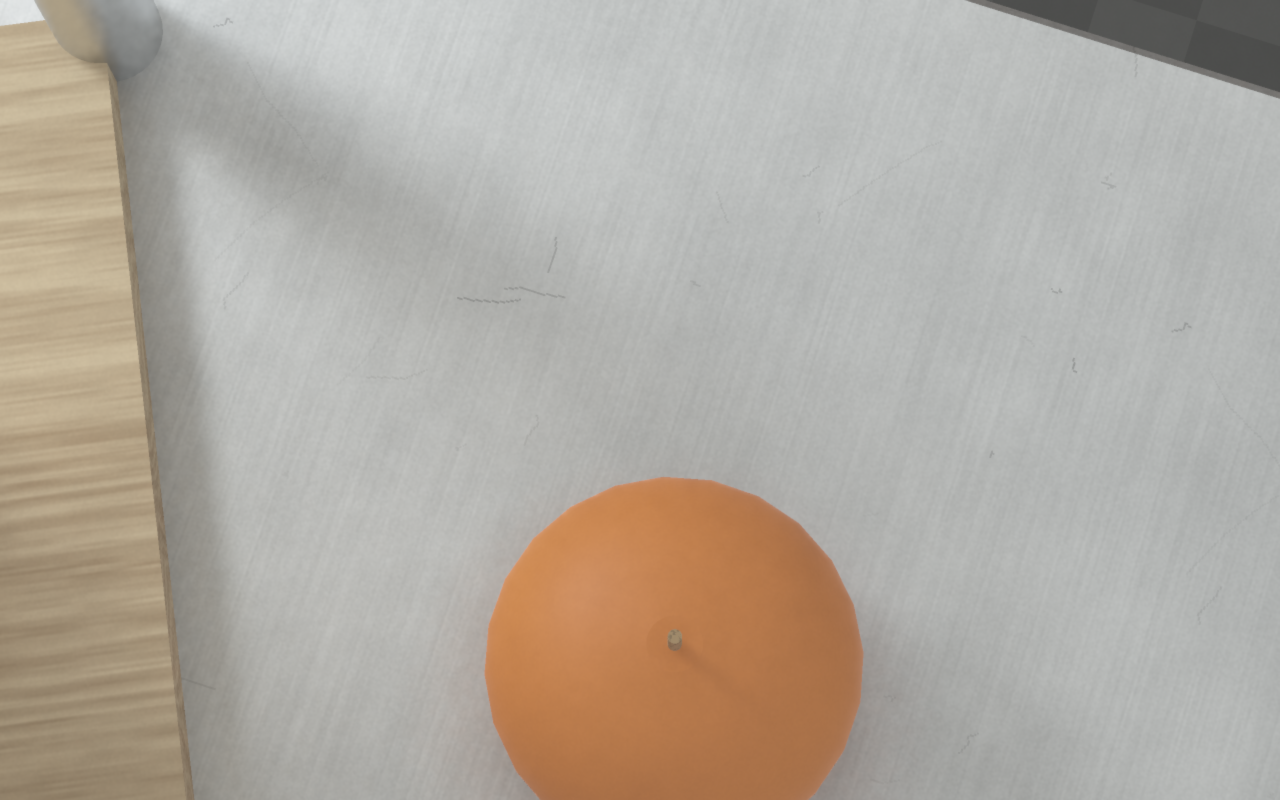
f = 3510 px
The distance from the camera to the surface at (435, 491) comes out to 68.7 centimeters.
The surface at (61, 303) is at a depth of 68.2 centimeters.
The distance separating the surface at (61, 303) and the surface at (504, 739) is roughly 12.7 centimeters.
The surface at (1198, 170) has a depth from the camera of 69.9 centimeters.
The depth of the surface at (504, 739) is 63.9 centimeters.
